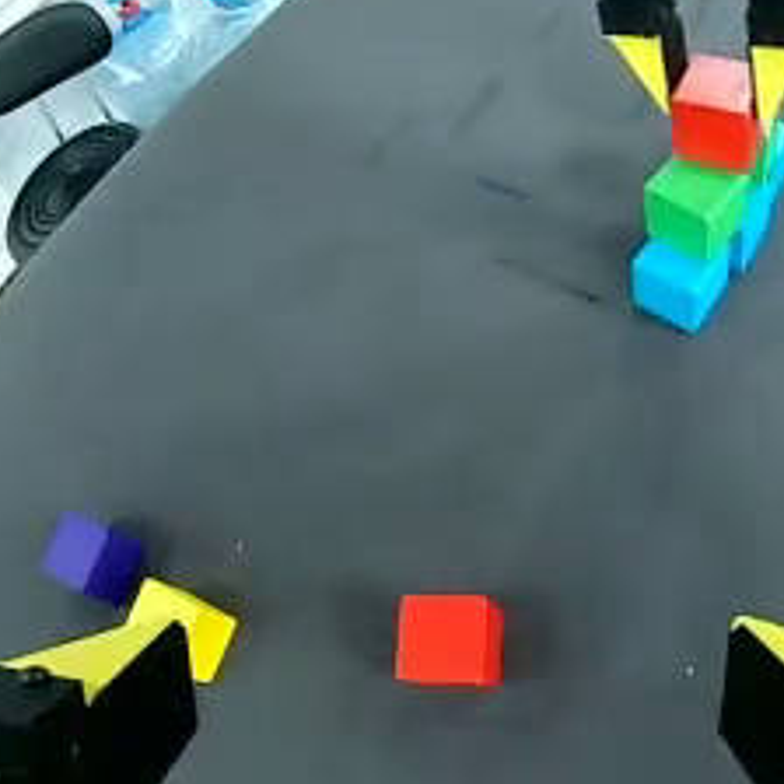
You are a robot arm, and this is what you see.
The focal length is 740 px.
If the blue cube at (680, 288) stays put and the purple cube at (89, 554) is nudged so they separate, which way is the purple cube at (89, 554) nudged, right or left, as the camera sees it?
Left.
If you rotated the image a half turn, which side of the blue cube at (680, 288) would the red cube at (446, 631) be on, right or left?
Right.
If this photo were flipped top to bottom, which half would the green cube at (694, 204) appear in, right or left?
Right.
Moving your eyes downward from the top of the picture, which do you hit first: the purple cube at (89, 554) or the blue cube at (680, 288)?
The blue cube.
Taking the top-left corner as the origin, which would have the maximum y pixel coordinate, the green cube at (694, 204) or the red cube at (446, 631)?
The red cube.
If the arm on the image's right takes whichever of the two is further right, which does it take, the purple cube at (89, 554) or the red cube at (446, 631)?
The red cube.
